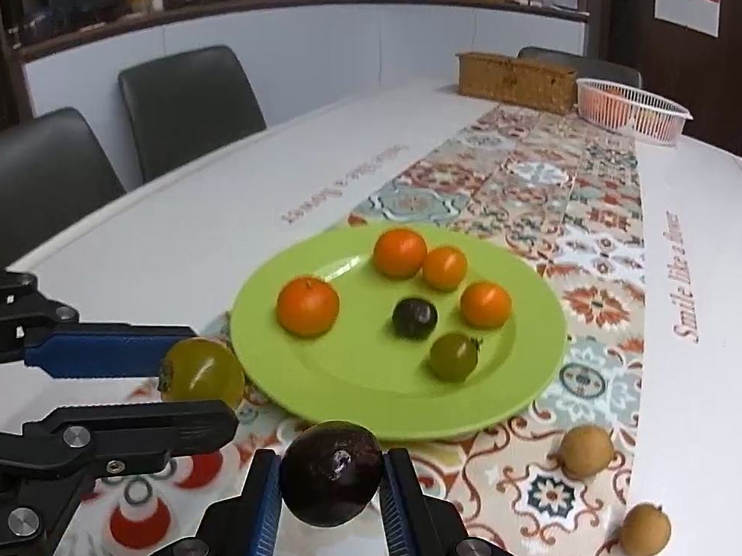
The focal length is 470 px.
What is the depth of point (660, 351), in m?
0.279
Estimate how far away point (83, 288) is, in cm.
38.8
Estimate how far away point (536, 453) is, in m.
0.229
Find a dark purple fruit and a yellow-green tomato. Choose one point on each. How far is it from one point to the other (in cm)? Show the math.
Dark purple fruit: pixel (333, 474), depth ≈ 10.7 cm
Yellow-green tomato: pixel (203, 373), depth ≈ 13.3 cm
Offset across the image ≈ 4.4 cm
Depth offset = 13.3 - 10.7 = 2.6 cm
Distance = √(offset across the image² + depth offset²) = √(4.4² + 2.6²) = 5.1 cm
